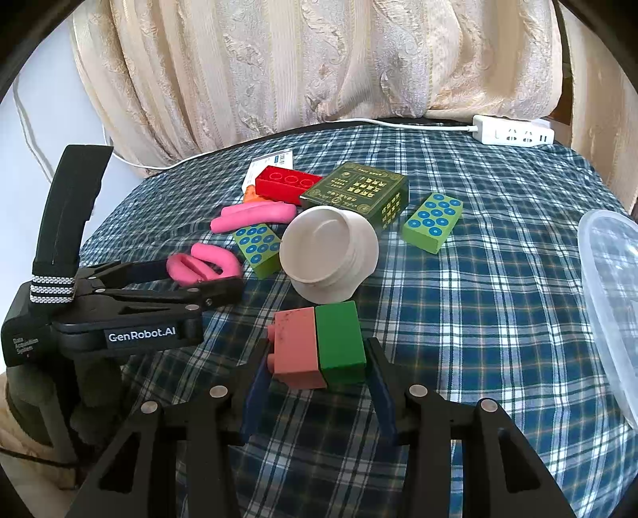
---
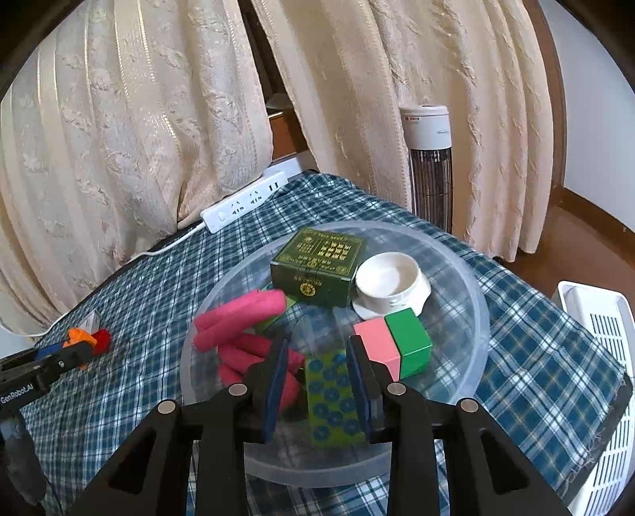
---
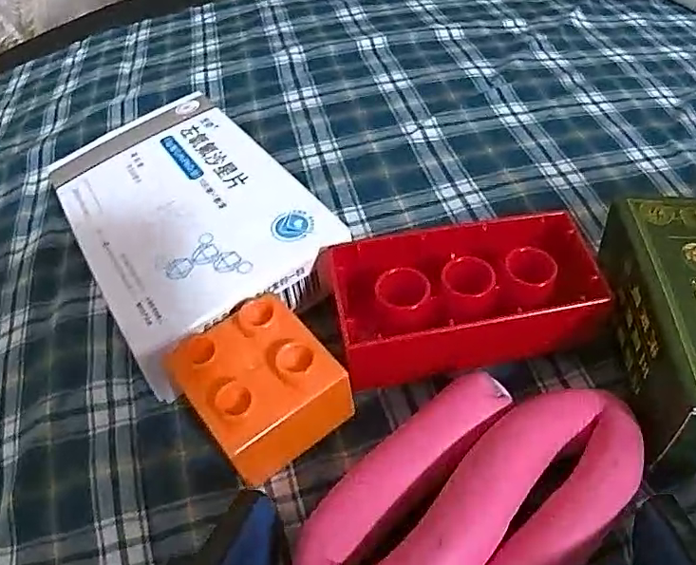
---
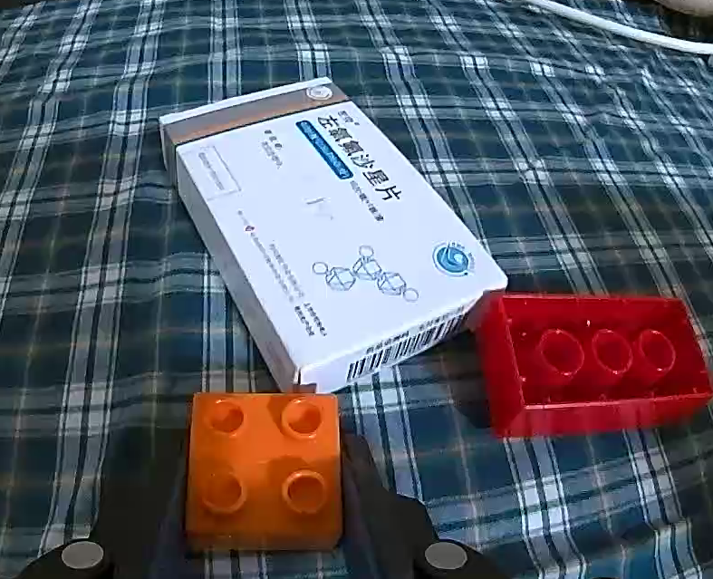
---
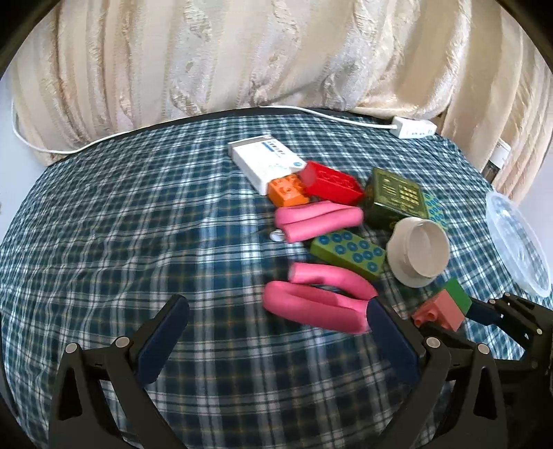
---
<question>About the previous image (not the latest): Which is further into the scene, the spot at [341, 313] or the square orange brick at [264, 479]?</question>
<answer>Probably the spot at [341, 313].</answer>
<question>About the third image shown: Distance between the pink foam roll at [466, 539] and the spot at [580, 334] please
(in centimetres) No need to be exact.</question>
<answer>The distance is about 6 cm.</answer>
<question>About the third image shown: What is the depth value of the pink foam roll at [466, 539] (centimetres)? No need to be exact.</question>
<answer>10 cm, roughly.</answer>
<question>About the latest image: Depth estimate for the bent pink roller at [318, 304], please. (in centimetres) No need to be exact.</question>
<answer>About 13 cm.</answer>
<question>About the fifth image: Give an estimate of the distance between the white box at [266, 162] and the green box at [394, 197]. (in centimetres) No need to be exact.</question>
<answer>Close to 14 cm.</answer>
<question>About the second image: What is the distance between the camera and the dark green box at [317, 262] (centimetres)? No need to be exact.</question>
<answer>Somewhere near 19 cm.</answer>
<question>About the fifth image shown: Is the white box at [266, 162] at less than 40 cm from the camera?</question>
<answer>yes</answer>
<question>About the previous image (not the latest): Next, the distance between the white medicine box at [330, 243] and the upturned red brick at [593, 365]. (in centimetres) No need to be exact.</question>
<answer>About 7 cm apart.</answer>
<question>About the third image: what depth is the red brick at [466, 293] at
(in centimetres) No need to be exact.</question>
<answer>13 cm from the camera.</answer>
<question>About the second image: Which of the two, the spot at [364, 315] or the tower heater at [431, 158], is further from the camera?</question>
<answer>The tower heater at [431, 158] is deeper.</answer>
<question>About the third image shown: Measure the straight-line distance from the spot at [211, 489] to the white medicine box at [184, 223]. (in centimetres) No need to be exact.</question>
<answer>Estimated: 7 cm.</answer>
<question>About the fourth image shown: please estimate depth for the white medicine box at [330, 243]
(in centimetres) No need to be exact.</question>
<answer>The depth is 14 cm.</answer>
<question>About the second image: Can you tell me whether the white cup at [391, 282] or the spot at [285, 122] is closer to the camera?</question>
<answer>Closer: the white cup at [391, 282]</answer>
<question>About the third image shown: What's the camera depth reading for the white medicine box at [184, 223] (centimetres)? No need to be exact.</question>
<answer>Somewhere near 16 cm.</answer>
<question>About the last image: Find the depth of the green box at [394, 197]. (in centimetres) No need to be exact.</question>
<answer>Maybe 19 cm.</answer>
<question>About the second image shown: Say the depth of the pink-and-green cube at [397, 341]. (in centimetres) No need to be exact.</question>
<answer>About 13 cm.</answer>
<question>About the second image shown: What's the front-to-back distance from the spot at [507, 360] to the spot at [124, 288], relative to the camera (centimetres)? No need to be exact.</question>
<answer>That's about 27 cm.</answer>
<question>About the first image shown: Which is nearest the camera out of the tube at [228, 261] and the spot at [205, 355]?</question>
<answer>The closer one is the spot at [205, 355].</answer>
